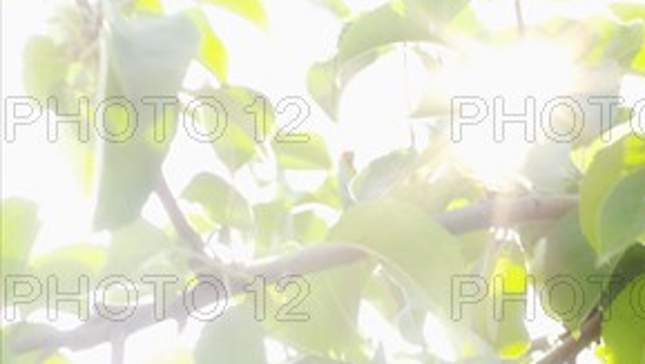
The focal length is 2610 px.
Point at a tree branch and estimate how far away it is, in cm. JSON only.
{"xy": [297, 266], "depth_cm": 114.8}
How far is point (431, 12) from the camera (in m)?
1.180
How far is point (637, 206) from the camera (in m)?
1.069
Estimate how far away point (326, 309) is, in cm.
127.5
